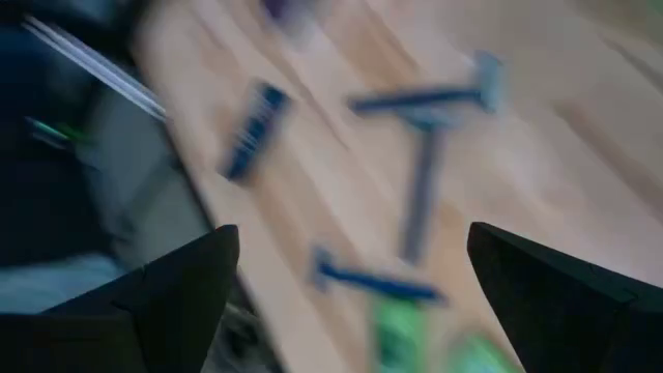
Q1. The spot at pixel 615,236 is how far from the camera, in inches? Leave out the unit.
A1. 7.8

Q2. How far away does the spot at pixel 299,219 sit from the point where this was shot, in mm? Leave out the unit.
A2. 327

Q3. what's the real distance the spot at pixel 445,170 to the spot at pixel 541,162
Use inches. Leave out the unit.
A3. 2.4

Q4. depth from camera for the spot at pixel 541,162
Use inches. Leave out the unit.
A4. 8.6

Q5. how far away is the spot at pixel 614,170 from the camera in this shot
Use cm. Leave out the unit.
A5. 19.8

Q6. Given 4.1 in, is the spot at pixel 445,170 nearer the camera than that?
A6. no

